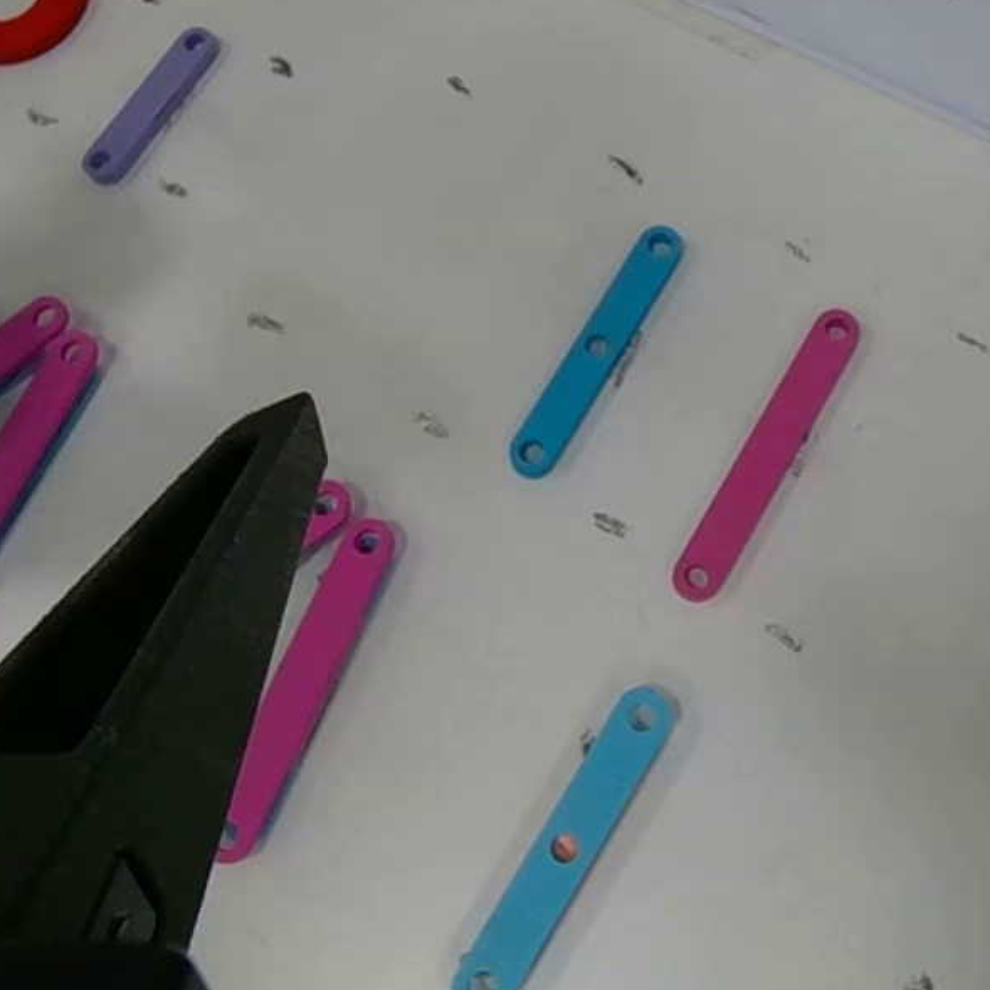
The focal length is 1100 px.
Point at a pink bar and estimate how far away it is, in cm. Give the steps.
Pixel: (774, 444)
Edge pixels: (686, 599), (848, 312)
Size in pixels = sqrt((848 - 686)^2 + (599 - 312)^2) = 330 px
True size: about 13.0 cm
Distance from the camera = focal length * true size / size in pixels = 1100 * 13.0 / 330 = 43.3 cm
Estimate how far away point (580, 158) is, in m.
0.471
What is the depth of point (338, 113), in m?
0.488
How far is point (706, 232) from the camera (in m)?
0.454
